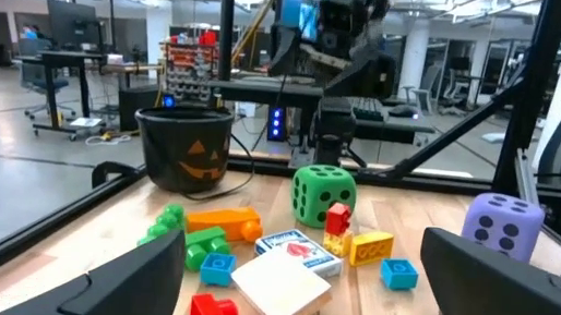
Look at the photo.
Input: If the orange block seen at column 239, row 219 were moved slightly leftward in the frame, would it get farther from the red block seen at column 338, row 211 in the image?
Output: yes
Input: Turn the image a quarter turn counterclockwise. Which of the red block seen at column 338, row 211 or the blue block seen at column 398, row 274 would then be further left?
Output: the red block
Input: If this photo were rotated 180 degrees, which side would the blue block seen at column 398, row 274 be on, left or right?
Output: left
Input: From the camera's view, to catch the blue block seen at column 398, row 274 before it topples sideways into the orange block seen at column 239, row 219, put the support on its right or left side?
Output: left
